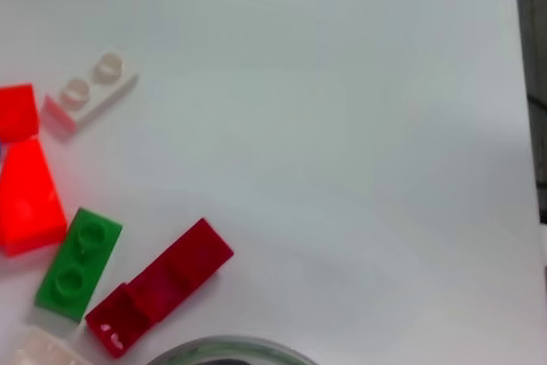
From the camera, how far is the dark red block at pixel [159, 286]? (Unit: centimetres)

24.3 cm

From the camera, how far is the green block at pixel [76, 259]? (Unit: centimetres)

24.2 cm

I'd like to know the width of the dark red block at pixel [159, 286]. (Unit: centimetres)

1.5 cm

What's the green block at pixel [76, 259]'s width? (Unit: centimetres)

1.5 cm

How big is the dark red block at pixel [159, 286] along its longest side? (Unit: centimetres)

4.8 cm

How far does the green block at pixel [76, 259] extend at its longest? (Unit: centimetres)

3.2 cm

